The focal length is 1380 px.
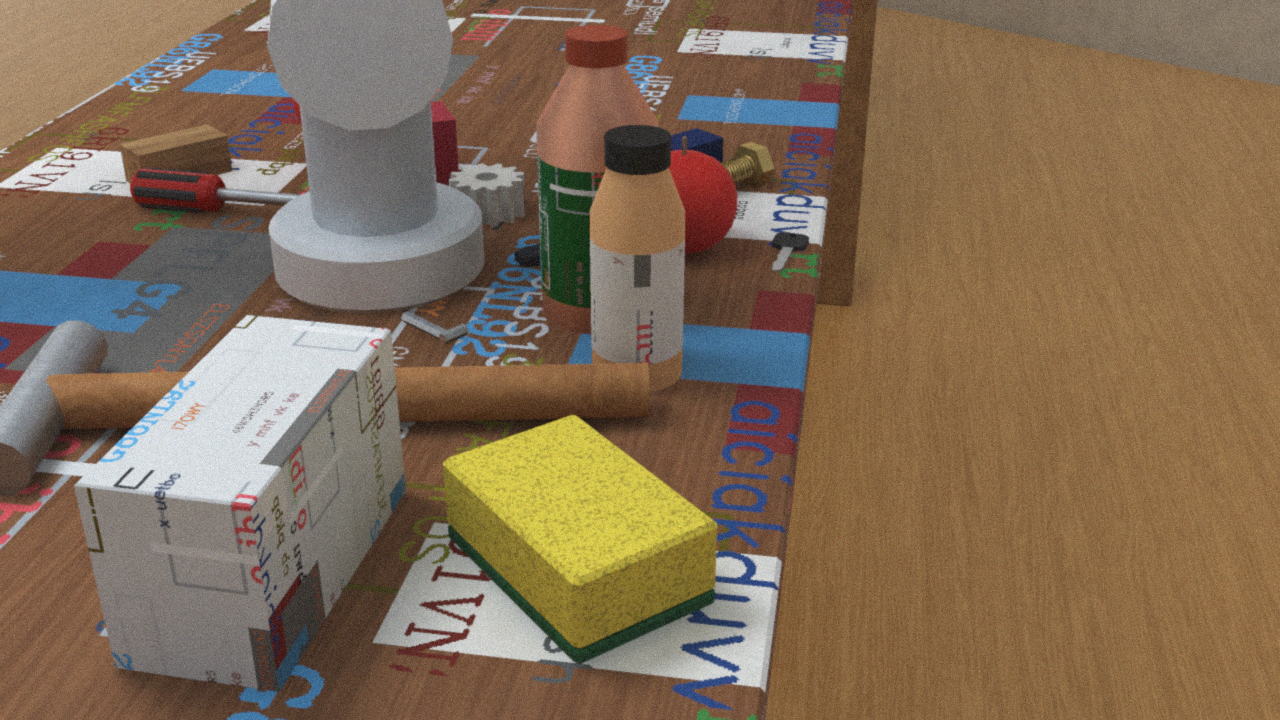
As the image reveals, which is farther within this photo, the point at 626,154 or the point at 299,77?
the point at 299,77

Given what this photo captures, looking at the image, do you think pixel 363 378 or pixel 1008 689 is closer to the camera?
pixel 363 378

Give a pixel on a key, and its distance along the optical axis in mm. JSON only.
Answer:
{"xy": [787, 247], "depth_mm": 800}

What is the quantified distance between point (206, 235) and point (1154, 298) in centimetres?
211.2

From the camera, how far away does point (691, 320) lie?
722mm

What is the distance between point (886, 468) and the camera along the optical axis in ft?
6.688

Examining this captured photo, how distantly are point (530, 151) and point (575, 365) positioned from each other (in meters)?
0.358

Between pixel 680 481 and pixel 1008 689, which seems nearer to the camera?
pixel 680 481

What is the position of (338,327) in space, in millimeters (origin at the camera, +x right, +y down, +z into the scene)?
(-118, -13, 543)

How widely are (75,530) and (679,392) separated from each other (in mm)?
270

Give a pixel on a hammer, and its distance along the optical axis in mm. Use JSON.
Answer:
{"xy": [421, 396], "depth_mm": 613}

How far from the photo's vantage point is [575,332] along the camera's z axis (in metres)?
0.709

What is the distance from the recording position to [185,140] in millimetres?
891

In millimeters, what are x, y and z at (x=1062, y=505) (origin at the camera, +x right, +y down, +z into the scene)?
(597, 206, 1955)

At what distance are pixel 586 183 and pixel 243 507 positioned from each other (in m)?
0.285

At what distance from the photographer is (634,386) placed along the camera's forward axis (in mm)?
618

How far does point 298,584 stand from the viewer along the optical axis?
1.567 ft

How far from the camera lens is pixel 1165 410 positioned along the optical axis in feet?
7.188

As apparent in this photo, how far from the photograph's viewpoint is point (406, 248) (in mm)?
716
